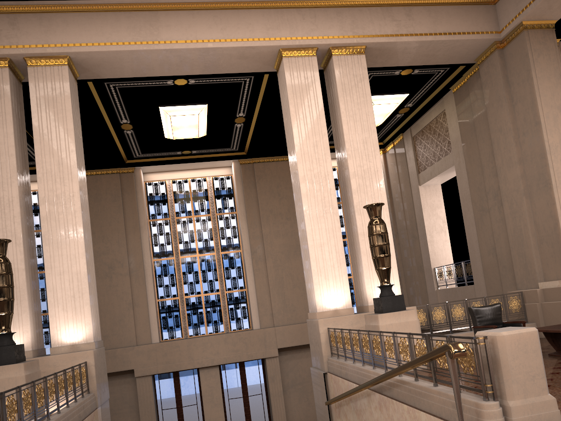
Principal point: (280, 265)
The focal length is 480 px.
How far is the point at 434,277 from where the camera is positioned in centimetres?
1476

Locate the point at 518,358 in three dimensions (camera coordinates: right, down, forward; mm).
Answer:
(1968, 767, 3991)

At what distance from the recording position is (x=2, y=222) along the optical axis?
8.44 metres

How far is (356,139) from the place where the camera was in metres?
9.69

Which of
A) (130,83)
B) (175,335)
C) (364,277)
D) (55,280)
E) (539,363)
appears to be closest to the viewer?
(539,363)

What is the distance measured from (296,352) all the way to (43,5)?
11593 mm

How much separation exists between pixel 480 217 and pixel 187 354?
364 inches

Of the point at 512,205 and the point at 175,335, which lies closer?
the point at 512,205

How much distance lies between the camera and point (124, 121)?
487 inches

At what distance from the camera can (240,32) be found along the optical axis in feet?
30.7

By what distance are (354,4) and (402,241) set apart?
27.7ft

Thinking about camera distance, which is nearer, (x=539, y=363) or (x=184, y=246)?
(x=539, y=363)

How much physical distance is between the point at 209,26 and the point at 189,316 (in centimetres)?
933

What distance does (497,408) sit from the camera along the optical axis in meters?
3.94

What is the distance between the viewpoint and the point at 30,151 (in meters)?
13.5

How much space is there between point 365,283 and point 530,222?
12.7 ft

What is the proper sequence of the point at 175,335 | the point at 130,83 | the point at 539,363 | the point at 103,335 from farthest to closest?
the point at 175,335 > the point at 103,335 > the point at 130,83 > the point at 539,363

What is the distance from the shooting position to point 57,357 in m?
8.08

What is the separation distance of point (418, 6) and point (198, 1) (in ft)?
14.9

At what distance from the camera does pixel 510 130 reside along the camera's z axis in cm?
1030

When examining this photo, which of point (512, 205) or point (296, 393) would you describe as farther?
point (296, 393)

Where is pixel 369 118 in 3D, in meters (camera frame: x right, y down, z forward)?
(1.81, -3.00, 9.79)

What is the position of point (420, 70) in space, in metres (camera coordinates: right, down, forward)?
(3.39, -4.72, 11.70)
